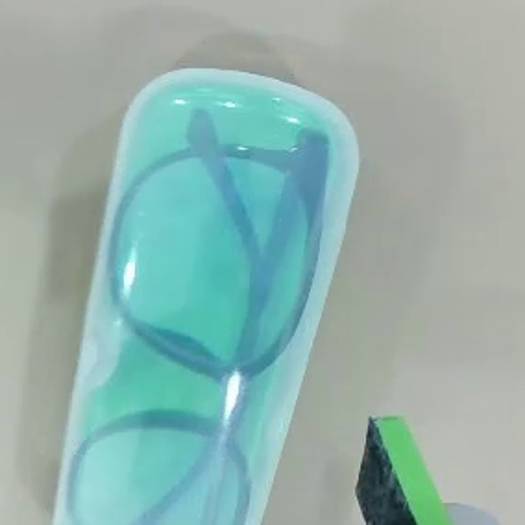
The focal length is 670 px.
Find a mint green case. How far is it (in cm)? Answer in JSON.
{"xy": [237, 163], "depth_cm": 16.5}
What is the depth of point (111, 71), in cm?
17.8
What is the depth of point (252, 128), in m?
0.16
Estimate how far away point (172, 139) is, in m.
0.17
